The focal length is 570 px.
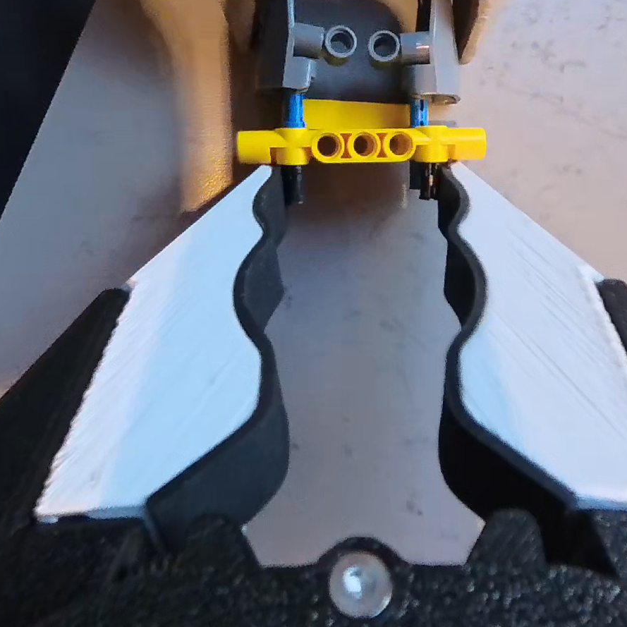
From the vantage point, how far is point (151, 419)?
76 mm

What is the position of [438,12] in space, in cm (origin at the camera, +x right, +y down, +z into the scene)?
(3.0, -7.4, 12.7)

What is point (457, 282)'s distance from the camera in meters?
0.10

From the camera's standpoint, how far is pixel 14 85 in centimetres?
25.2

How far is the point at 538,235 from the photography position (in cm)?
10.2

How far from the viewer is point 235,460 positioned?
0.239ft

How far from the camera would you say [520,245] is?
9.9 cm

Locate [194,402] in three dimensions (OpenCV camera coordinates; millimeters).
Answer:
(-15, 10, 78)

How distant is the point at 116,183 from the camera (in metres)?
0.15

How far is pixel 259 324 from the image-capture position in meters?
0.11

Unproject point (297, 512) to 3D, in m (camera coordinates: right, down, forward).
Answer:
(-0.004, 0.055, 0.178)

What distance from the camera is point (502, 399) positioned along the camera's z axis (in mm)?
75
